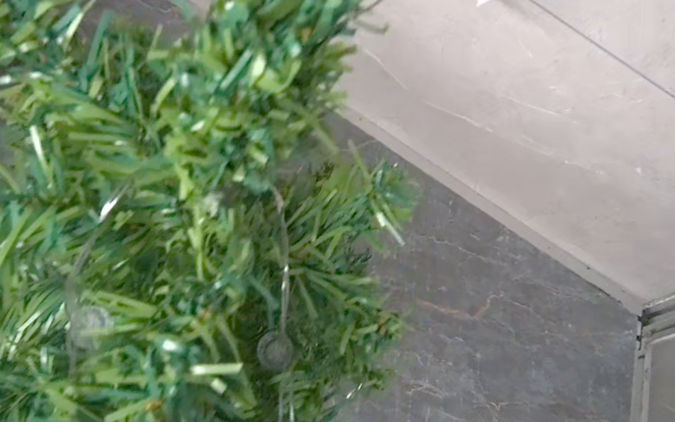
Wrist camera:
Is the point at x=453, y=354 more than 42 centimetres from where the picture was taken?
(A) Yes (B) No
(A)
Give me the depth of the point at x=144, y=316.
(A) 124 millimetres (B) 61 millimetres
(A)
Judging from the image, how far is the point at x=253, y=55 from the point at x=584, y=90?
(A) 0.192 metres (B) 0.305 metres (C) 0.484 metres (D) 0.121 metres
(C)
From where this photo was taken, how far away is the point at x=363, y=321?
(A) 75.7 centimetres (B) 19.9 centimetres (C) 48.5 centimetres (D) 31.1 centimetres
(B)
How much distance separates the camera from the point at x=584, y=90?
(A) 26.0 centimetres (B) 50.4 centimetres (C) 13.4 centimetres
(B)
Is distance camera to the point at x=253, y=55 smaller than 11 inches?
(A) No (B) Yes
(B)
